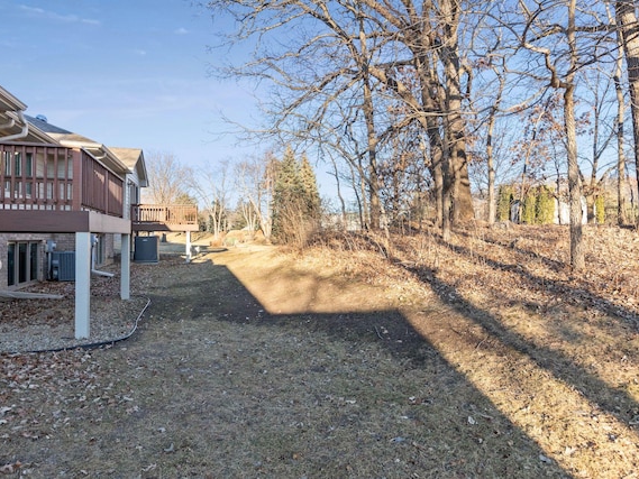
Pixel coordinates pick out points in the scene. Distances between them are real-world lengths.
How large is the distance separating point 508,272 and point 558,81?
3.30 metres

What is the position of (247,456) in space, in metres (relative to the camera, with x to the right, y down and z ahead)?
(-0.55, 1.67, 3.28)

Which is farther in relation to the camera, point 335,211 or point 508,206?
point 508,206

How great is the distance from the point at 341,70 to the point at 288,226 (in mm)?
5946

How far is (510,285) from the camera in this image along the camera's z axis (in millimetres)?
7143

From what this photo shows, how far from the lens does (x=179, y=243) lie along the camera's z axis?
116 ft

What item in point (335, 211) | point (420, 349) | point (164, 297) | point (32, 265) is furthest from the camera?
point (335, 211)

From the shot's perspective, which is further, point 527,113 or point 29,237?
point 29,237

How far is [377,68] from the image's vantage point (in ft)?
40.1

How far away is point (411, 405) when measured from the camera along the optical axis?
4.15 m

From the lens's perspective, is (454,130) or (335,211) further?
(335,211)

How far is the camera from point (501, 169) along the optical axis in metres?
21.6

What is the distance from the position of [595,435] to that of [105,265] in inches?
686

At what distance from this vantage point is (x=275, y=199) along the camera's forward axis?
3137 cm

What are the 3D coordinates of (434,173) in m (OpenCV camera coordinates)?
(3.22, -1.86, 12.01)

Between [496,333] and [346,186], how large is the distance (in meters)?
10.6

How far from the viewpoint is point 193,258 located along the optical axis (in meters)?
21.0

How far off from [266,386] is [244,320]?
11.1 ft

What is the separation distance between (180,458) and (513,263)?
7.21m

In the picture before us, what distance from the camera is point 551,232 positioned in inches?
437

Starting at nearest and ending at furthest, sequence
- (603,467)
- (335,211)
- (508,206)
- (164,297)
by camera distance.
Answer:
1. (603,467)
2. (164,297)
3. (335,211)
4. (508,206)

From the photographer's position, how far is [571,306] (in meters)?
5.89

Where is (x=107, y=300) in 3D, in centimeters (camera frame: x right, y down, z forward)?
(-458, 131, 918)
